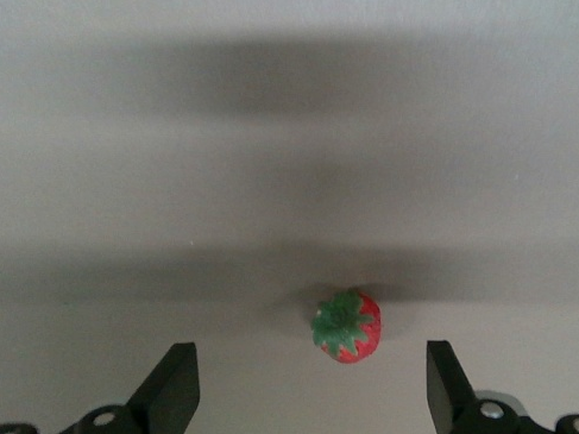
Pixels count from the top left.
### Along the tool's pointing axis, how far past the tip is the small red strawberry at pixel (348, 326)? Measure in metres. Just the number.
0.039

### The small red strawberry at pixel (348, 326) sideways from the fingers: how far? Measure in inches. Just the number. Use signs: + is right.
0.5

